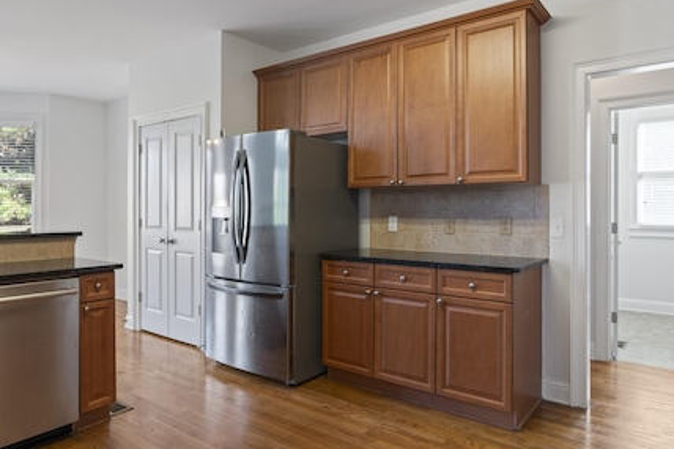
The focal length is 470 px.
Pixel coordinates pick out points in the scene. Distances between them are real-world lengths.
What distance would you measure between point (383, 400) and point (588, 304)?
1427mm

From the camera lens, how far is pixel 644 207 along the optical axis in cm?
555

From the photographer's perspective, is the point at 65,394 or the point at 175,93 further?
the point at 175,93

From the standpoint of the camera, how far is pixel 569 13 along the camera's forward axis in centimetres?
291

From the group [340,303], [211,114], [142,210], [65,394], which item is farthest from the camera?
[142,210]

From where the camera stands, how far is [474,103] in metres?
2.95

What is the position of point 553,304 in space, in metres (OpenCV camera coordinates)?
(1.40, 0.51, 3.04)

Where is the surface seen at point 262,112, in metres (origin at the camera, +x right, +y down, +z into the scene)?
(-0.68, -1.03, 4.30)

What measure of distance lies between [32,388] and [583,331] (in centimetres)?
309

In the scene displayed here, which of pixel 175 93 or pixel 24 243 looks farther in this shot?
pixel 175 93

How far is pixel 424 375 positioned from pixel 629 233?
4115 millimetres

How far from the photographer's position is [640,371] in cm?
361

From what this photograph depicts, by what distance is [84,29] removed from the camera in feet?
13.3

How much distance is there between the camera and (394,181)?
3.37 meters

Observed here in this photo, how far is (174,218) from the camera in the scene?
15.0 feet

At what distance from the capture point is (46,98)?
653cm

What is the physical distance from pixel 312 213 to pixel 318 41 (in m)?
1.80

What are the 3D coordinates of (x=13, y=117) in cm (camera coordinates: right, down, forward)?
(-437, -146, 647)

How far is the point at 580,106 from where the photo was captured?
2.88 meters

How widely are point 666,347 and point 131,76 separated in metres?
5.83

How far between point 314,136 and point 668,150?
4.31m

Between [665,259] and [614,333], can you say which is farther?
[665,259]

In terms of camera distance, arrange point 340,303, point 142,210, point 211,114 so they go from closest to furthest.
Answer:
point 340,303, point 211,114, point 142,210
